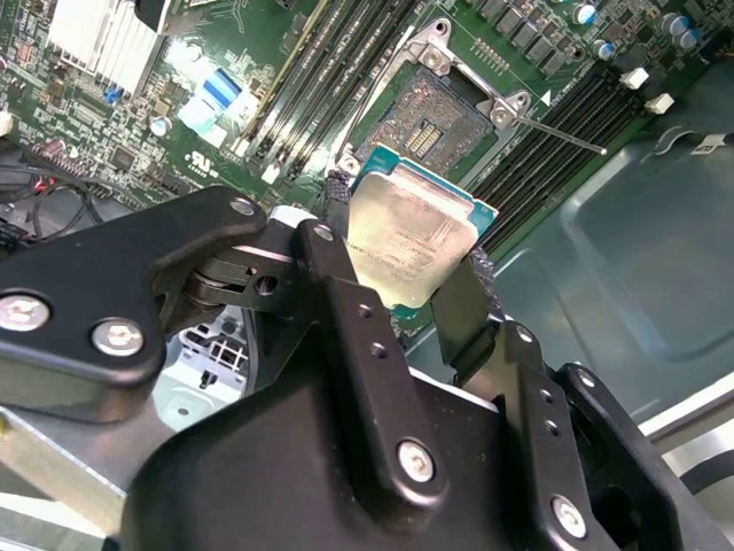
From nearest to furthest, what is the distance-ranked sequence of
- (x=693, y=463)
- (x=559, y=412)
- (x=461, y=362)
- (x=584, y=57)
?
(x=559, y=412) < (x=461, y=362) < (x=584, y=57) < (x=693, y=463)

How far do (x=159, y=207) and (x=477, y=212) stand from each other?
0.094m

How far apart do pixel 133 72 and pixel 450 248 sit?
19.0 centimetres

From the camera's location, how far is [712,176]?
19.6 cm

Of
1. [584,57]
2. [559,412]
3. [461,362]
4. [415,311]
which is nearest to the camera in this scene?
[559,412]

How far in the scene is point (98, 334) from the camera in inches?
2.38

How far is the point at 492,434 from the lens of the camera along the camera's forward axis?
86mm

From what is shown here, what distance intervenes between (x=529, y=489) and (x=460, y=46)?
0.692ft

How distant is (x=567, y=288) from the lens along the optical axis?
0.762ft

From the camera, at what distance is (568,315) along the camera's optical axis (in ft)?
0.728

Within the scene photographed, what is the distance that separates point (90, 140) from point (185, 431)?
0.256 meters

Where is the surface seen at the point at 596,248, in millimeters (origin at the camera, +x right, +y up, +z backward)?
(118, 13, -231)

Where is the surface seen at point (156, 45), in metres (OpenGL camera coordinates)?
(-0.102, 0.111, -0.220)

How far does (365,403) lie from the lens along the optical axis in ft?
0.218

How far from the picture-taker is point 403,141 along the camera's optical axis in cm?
24.9

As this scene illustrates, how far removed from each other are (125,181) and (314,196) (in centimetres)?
11.4

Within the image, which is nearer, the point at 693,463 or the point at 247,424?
the point at 247,424

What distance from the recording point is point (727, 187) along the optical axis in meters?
0.187

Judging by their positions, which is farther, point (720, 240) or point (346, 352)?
point (720, 240)

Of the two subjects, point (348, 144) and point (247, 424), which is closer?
point (247, 424)

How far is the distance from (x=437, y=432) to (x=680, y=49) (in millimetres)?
242

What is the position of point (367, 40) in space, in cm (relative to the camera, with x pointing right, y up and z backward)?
(0.1, 11.3, -22.1)

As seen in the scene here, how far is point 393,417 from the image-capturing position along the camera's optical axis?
0.066 meters
